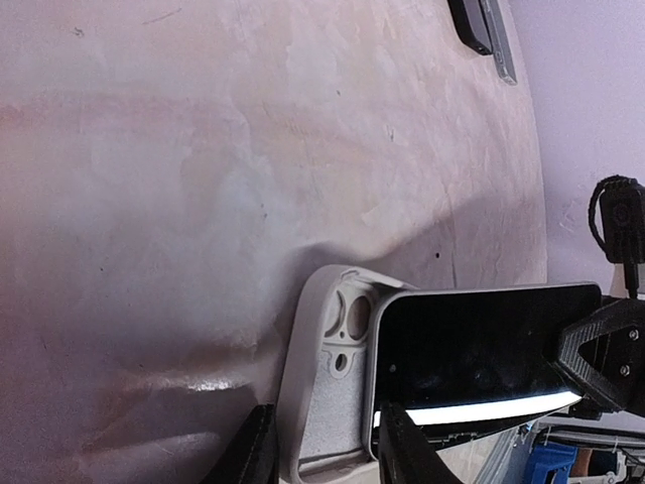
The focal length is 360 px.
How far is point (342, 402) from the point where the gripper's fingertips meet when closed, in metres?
0.021

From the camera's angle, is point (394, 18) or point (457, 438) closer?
point (457, 438)

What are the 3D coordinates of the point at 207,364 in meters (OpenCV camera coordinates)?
(-0.029, 0.031, 0.083)

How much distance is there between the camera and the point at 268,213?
0.326 ft

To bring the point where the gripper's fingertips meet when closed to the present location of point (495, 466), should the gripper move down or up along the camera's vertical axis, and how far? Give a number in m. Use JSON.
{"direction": "down", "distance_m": 0.221}

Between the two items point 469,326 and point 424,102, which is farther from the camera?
point 424,102

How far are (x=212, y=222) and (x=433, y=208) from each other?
0.128 metres

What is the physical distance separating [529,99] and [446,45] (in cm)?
41.5

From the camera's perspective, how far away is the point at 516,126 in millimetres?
382

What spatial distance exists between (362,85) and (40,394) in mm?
145

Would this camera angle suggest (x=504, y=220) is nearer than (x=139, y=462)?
No

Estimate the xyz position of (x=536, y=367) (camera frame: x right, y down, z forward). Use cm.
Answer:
(10.2, 6.0, 14.3)

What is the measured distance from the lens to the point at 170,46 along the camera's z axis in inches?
2.94

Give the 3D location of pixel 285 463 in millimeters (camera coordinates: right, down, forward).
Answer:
(-11, 65, 91)

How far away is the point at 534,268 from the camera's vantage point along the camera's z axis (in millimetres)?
448

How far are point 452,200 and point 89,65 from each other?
189mm

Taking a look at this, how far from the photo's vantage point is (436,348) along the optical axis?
5.14 inches

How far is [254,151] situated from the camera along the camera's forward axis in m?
0.095

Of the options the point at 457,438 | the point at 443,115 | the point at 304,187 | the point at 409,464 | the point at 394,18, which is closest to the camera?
the point at 409,464

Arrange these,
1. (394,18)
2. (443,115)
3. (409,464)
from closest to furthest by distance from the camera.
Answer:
(409,464), (394,18), (443,115)

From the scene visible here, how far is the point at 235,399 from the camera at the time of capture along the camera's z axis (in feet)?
0.293

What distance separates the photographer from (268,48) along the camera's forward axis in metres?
0.098

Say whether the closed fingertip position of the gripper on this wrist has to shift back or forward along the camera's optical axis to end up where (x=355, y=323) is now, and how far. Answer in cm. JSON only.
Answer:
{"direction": "forward", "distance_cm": 2.3}

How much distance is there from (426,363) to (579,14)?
78.3cm

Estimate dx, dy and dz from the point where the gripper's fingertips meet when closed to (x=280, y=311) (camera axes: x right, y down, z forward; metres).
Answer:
(-0.014, -0.031, 0.008)

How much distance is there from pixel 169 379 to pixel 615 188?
0.829 ft

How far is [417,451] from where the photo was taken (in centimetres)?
6.7
